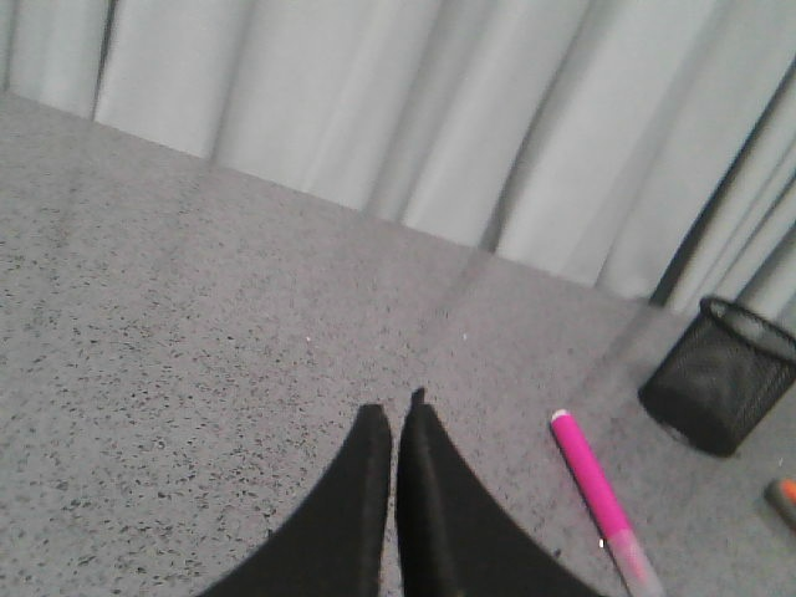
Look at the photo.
how far do the fingers have to go forward to get to the pen at [639, 577]
(in centimetres) Digits only. 13.8
How far do I shift left or right to line up with the pen at [639, 577], in centimetres? Digits only. Use signs: + is left. -12.3
vertical offset, wrist-cam image, gripper line to the pen at [639, 577]
(in centimetres) Digits only. Positive means down. 18.0
